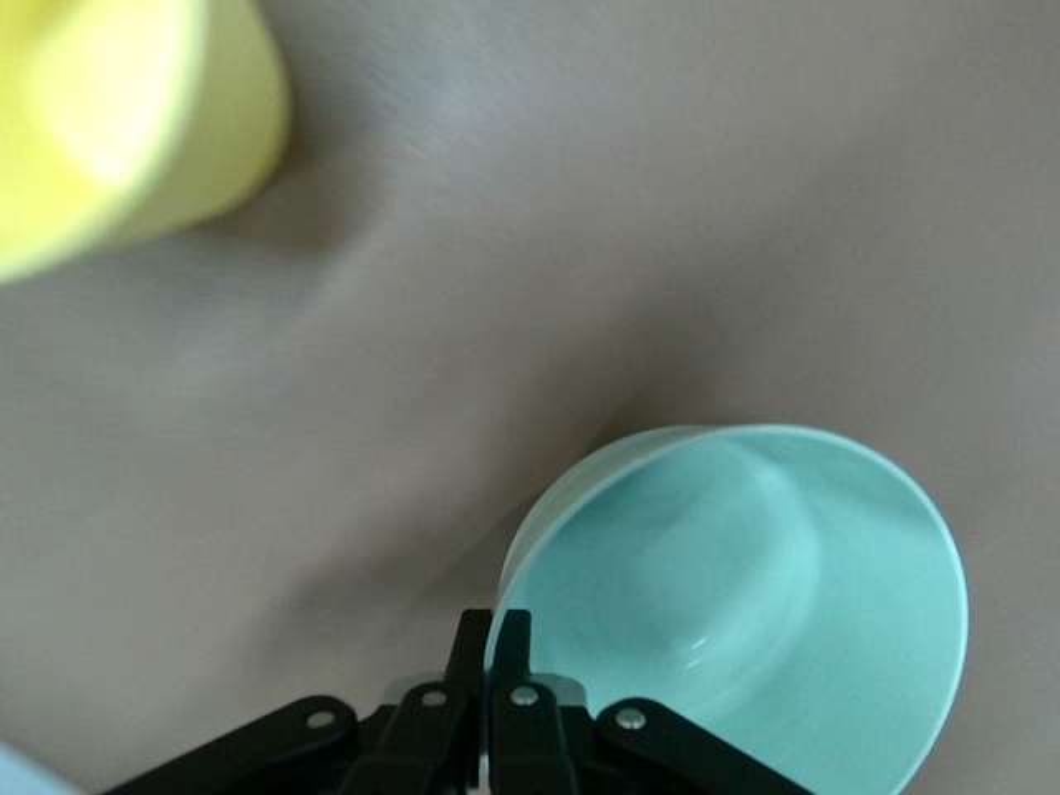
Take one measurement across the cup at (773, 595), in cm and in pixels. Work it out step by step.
Actual span ≈ 11.2 cm
Opposite edges: (533, 508), (963, 664)
Apparent span = sqrt((963 - 533)^2 + (664 - 508)^2) = 457 px
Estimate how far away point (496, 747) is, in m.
0.098
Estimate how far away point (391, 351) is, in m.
0.165
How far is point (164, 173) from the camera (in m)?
0.104
